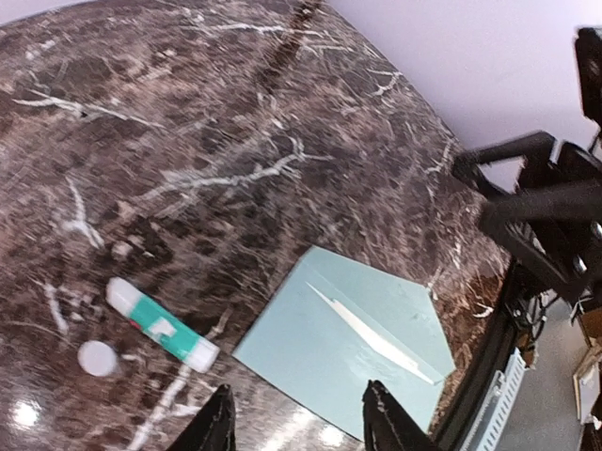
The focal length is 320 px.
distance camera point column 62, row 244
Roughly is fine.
Looks like 21 centimetres.
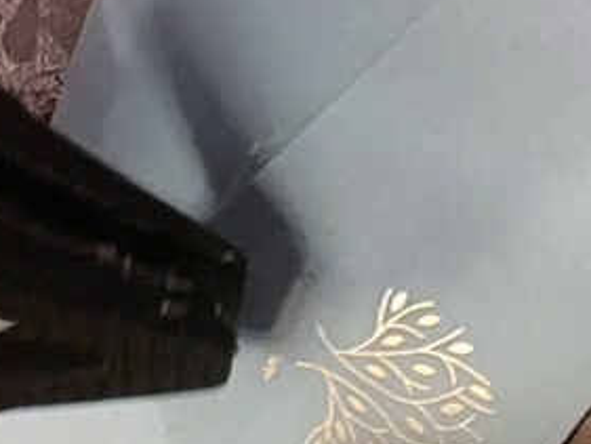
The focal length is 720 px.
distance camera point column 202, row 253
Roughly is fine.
Looks like 9 centimetres.
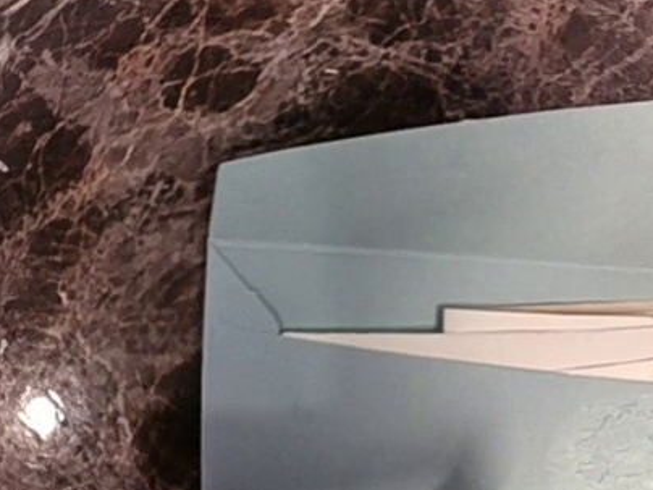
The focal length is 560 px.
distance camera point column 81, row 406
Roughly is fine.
Looks like 10 centimetres.
